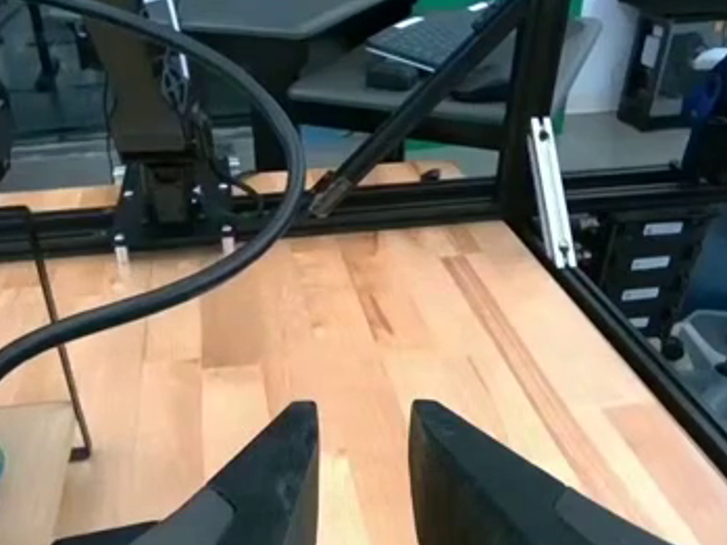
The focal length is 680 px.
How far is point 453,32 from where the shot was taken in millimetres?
1047

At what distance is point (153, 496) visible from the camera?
1.333 feet

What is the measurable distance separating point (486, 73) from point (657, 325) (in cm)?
38.1

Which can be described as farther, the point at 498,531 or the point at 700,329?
the point at 700,329

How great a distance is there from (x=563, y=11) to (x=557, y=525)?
66.1cm

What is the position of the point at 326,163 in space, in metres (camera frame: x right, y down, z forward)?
(-0.053, -0.147, 0.920)

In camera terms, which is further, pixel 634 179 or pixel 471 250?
pixel 634 179

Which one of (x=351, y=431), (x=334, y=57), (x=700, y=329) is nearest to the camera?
(x=351, y=431)

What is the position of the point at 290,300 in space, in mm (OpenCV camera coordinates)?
(-67, 26, 608)

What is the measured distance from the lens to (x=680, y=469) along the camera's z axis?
449 millimetres

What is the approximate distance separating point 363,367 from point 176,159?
0.277 metres

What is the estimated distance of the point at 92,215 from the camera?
2.299 feet

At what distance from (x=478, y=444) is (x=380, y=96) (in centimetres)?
87.5

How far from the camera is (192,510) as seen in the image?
66 mm

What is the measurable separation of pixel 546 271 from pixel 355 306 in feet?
0.646

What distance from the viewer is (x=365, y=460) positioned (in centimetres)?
44.2

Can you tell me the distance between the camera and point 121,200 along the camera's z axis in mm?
690

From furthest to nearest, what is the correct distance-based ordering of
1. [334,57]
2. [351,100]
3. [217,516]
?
[334,57] → [351,100] → [217,516]

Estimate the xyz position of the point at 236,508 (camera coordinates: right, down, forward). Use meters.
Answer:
(-0.013, 0.024, 0.067)

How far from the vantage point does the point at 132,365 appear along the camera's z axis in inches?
20.39

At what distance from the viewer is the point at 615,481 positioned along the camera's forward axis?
17.16 inches

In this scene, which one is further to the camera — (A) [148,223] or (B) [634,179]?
(B) [634,179]

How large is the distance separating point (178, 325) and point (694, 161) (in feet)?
1.972
